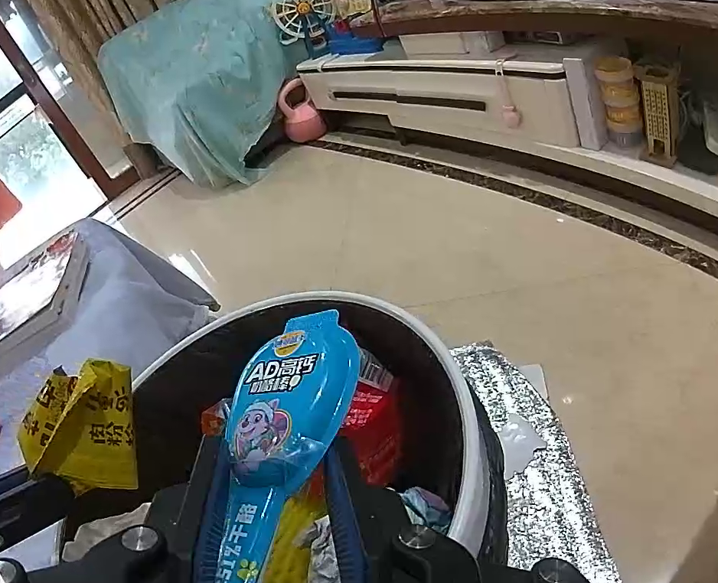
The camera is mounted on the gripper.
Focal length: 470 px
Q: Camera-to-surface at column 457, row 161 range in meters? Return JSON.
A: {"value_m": 1.38}
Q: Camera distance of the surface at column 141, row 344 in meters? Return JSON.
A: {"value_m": 0.34}
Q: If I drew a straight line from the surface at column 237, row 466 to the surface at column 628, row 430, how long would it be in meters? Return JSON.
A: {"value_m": 0.70}
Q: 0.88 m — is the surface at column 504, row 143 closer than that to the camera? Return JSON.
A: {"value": false}
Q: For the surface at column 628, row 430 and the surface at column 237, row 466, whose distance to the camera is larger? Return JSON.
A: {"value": "surface at column 628, row 430"}
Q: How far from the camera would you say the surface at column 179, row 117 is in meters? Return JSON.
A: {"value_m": 1.68}
